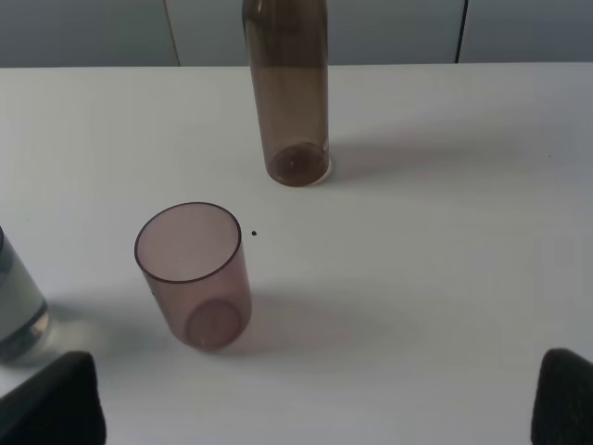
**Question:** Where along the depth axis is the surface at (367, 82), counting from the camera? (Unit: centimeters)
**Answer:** 66.9 centimeters

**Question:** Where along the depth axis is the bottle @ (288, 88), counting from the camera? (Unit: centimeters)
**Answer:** 45.4 centimeters

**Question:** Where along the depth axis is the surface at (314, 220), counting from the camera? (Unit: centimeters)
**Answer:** 49.9 centimeters

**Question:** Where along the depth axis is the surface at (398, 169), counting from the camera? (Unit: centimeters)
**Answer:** 54.7 centimeters

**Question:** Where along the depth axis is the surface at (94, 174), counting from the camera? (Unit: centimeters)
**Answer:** 56.4 centimeters

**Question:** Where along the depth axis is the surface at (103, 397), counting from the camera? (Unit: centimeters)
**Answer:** 38.7 centimeters

